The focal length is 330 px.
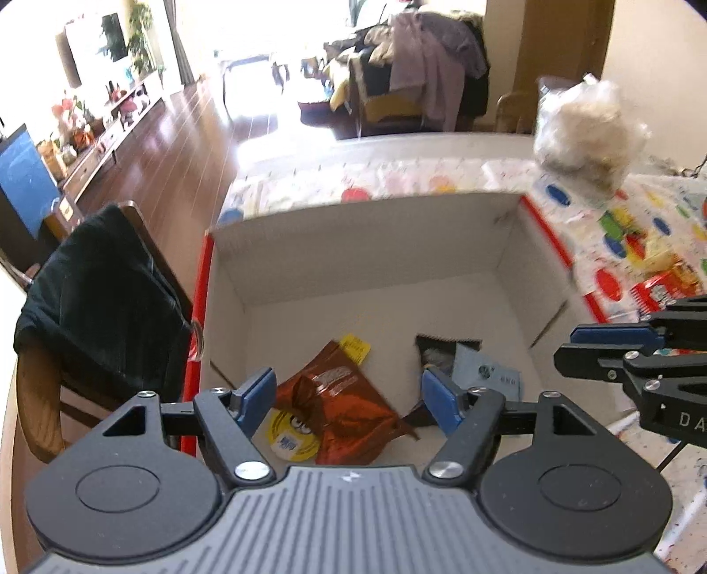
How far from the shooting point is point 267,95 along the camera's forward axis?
9.049ft

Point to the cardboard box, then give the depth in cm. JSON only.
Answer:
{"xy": [366, 238], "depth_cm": 28.3}

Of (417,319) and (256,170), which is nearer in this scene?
(417,319)

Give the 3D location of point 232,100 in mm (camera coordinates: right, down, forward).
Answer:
(-1195, -1962, 2790)

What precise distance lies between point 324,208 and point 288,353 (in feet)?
0.433

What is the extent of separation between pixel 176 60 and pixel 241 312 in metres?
4.604

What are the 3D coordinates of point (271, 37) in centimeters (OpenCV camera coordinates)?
(-86.6, -282.0, 276.2)

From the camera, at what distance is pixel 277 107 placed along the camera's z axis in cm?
251.8

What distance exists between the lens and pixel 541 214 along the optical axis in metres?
0.246

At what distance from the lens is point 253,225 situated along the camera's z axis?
0.256 metres

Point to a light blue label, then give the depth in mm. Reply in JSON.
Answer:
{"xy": [468, 366], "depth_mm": 240}

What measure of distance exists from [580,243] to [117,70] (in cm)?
412.4

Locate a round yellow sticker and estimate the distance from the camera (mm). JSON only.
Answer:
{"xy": [291, 436], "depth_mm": 240}

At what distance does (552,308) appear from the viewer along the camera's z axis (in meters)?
0.241

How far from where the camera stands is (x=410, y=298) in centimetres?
32.3

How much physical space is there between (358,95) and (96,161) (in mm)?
1978

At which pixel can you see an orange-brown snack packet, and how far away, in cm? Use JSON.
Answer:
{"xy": [349, 419], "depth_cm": 20.1}

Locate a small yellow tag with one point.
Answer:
[355,349]

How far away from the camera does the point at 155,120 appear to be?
2763 mm

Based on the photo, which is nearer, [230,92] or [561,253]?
[561,253]

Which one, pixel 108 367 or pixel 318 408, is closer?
pixel 318 408

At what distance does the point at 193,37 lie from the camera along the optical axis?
2916 millimetres
